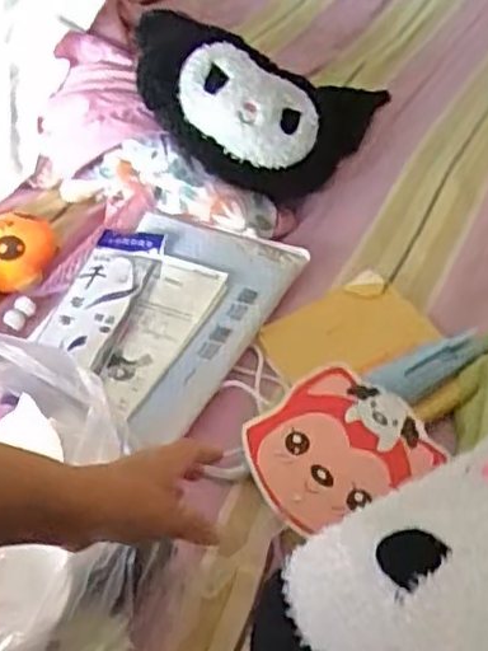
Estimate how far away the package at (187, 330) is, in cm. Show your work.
Endpoints: (279, 243), (133, 447)
Real size ~ 31.3 cm
Apparent size = sqrt((279 - 133)**2 + (447 - 243)**2) = 251 px
Focal length ~ 770 px
Depth = focal length * real size / apparent size = 770 * 31.3 / 251 = 96.0 cm
